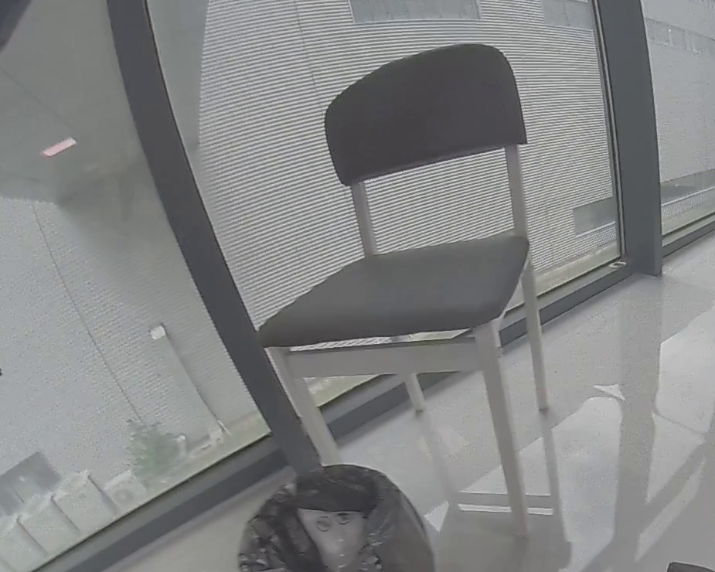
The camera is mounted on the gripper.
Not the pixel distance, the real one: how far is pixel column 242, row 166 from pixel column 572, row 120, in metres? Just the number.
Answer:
1.052
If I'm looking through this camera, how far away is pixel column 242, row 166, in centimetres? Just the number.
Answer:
93.9
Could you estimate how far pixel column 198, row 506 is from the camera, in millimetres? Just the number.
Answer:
884
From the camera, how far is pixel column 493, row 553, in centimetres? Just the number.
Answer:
54.0
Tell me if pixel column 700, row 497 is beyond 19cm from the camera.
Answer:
Yes.
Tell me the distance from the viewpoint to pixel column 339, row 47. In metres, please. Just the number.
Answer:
0.971
